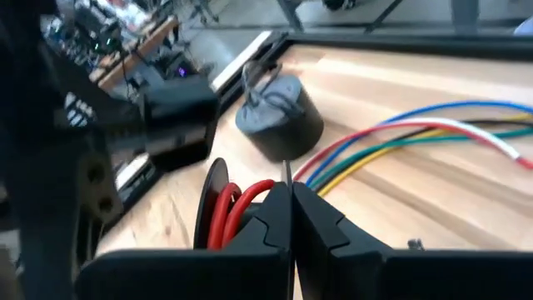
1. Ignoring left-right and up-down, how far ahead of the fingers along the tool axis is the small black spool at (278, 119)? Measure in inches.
About 8.8 in
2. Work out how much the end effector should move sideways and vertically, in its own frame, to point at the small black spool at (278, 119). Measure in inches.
Right: 0.2 in, then down: 1.1 in
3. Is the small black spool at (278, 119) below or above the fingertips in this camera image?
Above
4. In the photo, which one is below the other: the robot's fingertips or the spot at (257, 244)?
The spot at (257, 244)
